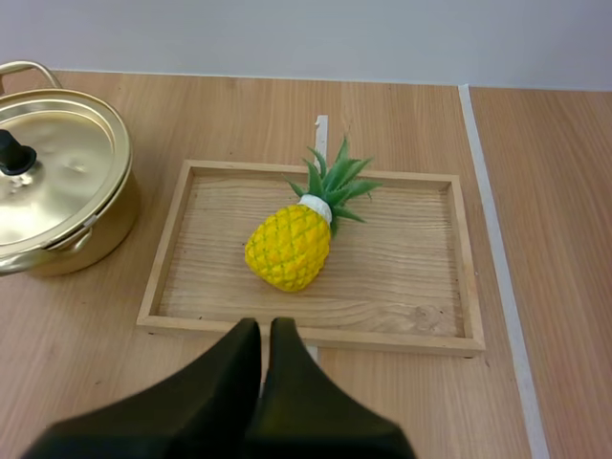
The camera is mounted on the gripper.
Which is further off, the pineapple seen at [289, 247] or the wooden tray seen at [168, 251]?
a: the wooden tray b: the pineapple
a
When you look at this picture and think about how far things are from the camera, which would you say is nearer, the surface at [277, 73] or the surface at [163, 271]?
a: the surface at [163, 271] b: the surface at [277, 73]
a
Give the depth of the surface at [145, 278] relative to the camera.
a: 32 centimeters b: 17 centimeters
a
